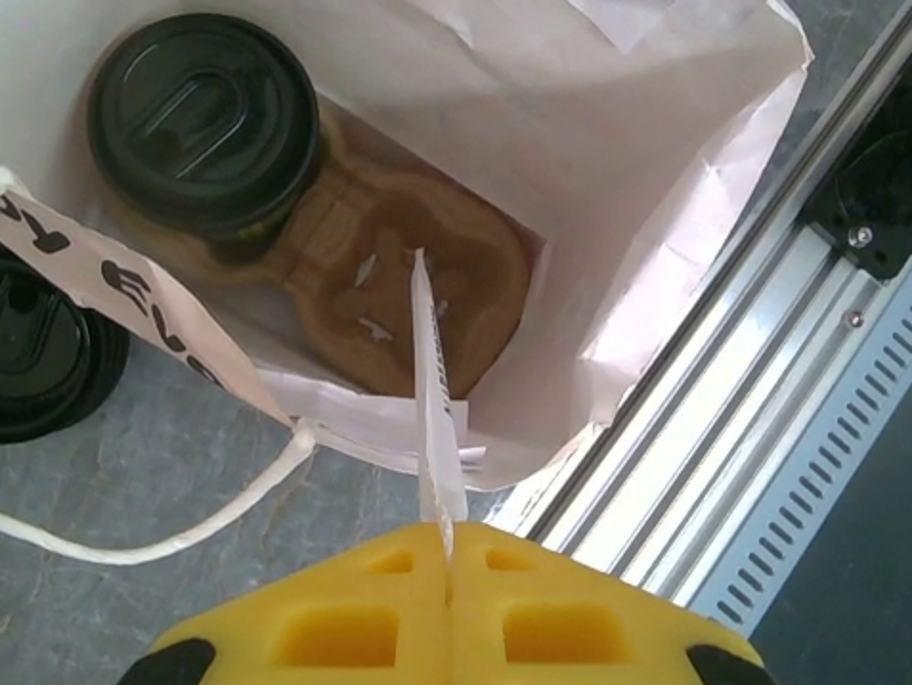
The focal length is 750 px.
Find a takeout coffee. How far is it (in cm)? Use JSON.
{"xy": [207, 127], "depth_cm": 28.5}
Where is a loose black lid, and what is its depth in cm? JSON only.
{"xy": [4, 345], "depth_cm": 34.0}
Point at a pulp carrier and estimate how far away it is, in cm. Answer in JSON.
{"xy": [389, 268], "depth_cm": 39.1}
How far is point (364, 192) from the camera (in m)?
0.381
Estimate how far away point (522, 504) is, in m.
0.415
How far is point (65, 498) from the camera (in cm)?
37.9
